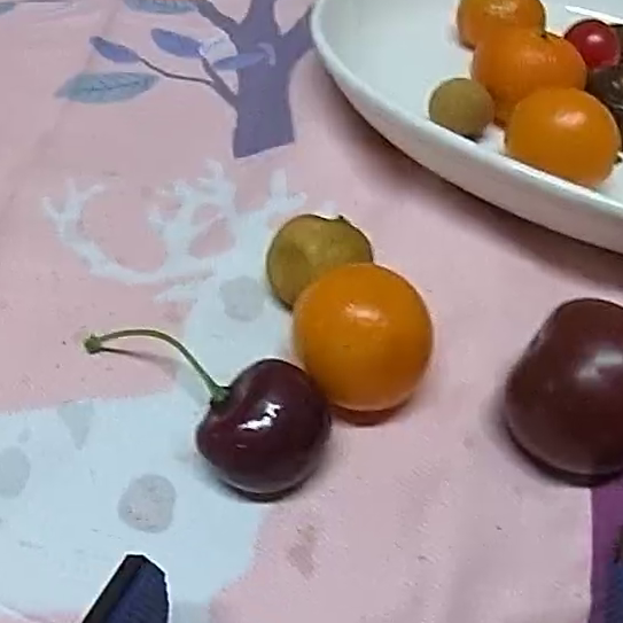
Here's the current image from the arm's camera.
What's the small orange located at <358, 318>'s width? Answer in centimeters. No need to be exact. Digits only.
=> 3
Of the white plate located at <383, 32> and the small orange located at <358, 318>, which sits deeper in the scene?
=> white plate
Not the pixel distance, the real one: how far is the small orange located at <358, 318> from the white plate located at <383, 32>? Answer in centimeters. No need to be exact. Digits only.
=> 20
